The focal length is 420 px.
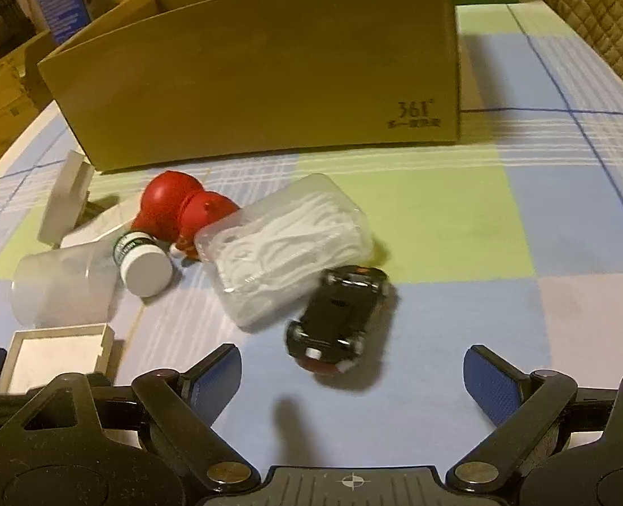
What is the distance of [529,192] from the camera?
0.769 feet

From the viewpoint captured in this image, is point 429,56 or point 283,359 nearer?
point 283,359

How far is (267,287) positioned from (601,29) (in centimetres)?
70.5

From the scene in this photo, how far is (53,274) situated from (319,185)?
0.179 meters

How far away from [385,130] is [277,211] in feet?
0.354

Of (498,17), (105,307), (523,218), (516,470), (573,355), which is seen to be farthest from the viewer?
(498,17)

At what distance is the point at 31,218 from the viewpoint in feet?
1.163

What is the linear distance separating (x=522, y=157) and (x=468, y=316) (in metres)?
0.136

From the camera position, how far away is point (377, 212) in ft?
0.827

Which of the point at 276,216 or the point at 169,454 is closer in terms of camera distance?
the point at 169,454

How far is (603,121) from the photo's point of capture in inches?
10.52

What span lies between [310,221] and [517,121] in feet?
0.628

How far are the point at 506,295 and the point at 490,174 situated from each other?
0.319ft

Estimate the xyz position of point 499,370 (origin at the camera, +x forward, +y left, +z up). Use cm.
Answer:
(10.1, -4.9, -3.2)

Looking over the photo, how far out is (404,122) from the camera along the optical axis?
0.905 feet

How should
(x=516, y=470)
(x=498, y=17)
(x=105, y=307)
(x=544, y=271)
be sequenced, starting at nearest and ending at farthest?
(x=516, y=470)
(x=544, y=271)
(x=105, y=307)
(x=498, y=17)

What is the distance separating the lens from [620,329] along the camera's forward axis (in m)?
0.159

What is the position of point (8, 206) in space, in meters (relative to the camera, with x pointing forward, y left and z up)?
(0.390, 0.348, 0.051)

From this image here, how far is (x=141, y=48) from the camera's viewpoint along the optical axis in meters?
0.259

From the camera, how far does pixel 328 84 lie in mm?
263

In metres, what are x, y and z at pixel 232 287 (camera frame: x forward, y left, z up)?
(0.206, 0.039, -0.017)

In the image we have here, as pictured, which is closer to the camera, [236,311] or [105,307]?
[236,311]

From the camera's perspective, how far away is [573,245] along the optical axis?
20.0cm
